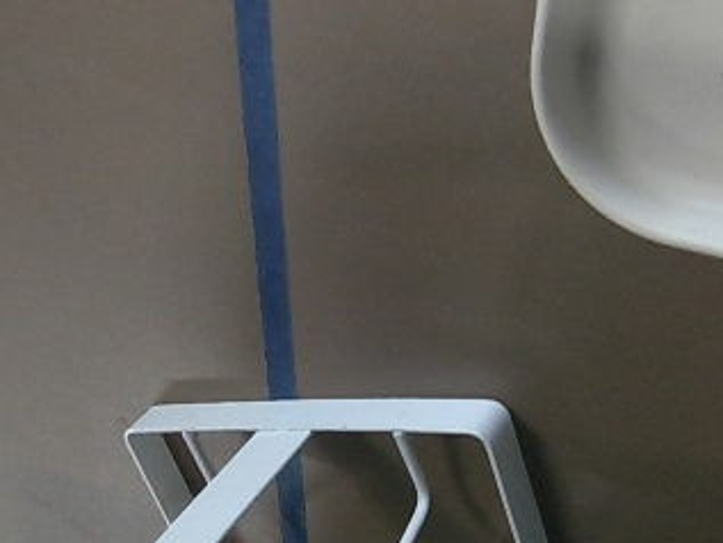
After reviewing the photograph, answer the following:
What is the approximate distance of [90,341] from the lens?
13.60 inches

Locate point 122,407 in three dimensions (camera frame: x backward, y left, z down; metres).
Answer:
(-0.354, 0.080, 0.046)

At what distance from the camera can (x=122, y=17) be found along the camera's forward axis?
0.276 m

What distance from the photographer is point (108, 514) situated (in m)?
0.390

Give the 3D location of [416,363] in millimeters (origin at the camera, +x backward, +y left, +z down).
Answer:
(-285, -15, 25)

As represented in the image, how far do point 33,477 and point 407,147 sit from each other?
22.8cm

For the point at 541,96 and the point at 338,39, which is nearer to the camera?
the point at 541,96

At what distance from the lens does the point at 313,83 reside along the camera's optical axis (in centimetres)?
25.9

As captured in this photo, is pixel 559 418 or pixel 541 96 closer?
pixel 541 96

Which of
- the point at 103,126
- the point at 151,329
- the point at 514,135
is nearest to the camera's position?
the point at 514,135

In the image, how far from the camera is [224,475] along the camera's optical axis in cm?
29.1

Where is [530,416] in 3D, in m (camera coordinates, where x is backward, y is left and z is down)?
(-0.276, -0.044, 0.038)

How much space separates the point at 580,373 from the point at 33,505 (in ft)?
0.807

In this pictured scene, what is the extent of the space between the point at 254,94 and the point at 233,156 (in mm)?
20

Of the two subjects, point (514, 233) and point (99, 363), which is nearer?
point (514, 233)

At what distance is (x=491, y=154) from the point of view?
245 mm

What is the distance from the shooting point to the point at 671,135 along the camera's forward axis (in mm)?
221

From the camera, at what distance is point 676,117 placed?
0.219m

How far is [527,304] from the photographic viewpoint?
0.853 feet

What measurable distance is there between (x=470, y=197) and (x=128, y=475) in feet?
0.603

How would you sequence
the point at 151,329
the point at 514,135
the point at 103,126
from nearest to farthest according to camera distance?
the point at 514,135, the point at 103,126, the point at 151,329

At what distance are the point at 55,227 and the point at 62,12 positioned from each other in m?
0.070

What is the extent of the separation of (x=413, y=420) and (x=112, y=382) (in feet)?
0.391
